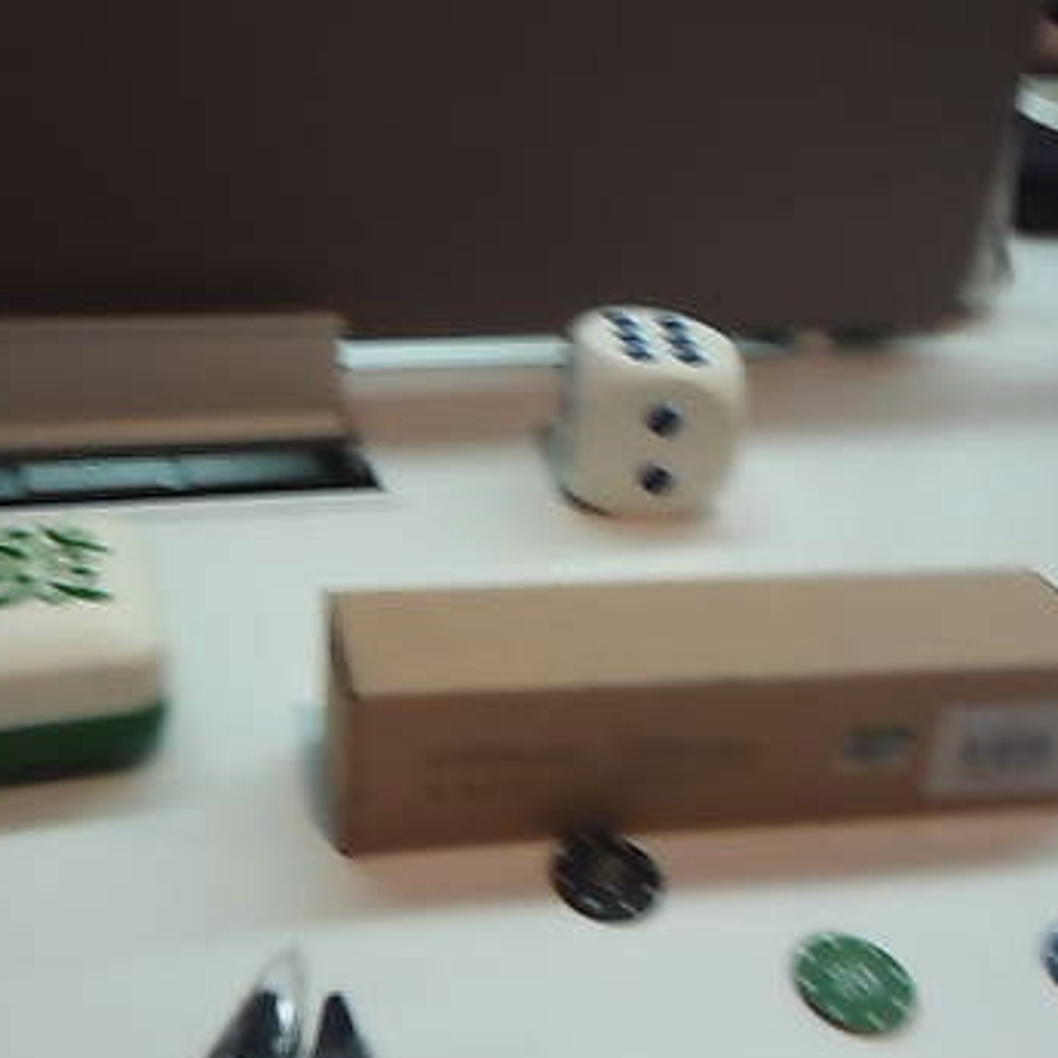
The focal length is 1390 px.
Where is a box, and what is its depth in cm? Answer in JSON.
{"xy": [495, 713], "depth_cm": 46.6}
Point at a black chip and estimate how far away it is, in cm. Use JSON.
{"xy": [602, 875], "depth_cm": 48.3}
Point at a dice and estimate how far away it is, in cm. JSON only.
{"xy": [651, 421], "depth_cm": 67.2}
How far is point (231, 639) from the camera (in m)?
0.585
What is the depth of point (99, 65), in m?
0.679
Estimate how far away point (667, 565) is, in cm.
66.5
